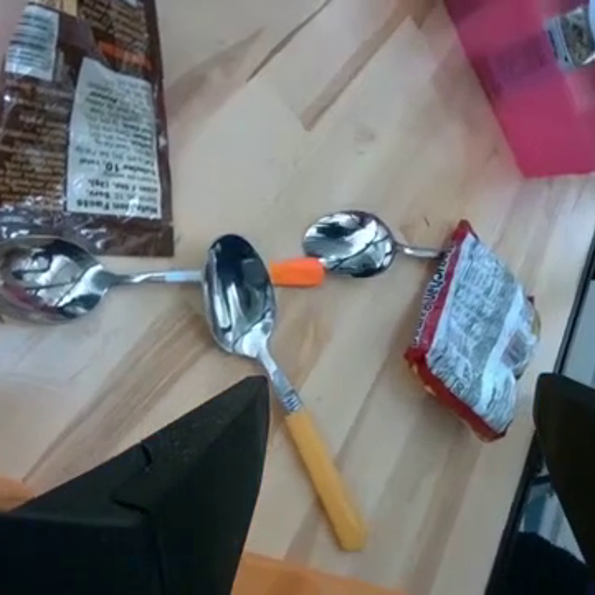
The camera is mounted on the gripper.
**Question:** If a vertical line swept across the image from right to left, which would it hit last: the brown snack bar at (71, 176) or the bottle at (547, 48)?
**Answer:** The brown snack bar

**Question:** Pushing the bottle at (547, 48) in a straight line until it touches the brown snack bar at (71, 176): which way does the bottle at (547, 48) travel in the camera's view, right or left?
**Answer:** Left

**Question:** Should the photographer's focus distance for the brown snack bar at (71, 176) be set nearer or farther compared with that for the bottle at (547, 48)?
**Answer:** Nearer

